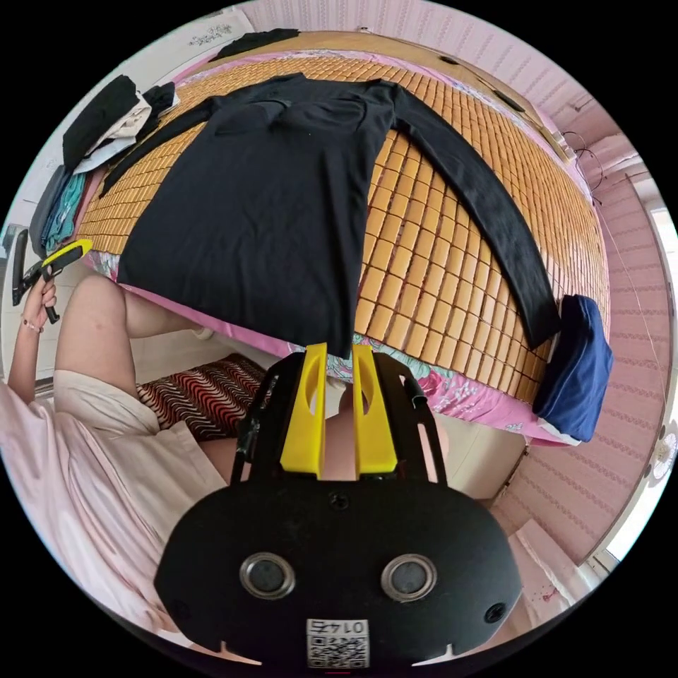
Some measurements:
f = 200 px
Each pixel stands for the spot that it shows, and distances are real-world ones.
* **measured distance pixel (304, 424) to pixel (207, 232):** 270 millimeters
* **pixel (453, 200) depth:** 204 millimeters
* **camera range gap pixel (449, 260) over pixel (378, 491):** 166 millimeters
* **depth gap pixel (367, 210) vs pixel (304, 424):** 132 millimeters
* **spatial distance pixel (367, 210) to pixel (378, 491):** 258 millimeters
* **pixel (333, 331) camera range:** 216 millimeters
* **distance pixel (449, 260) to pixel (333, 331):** 169 millimeters
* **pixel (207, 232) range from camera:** 199 millimeters
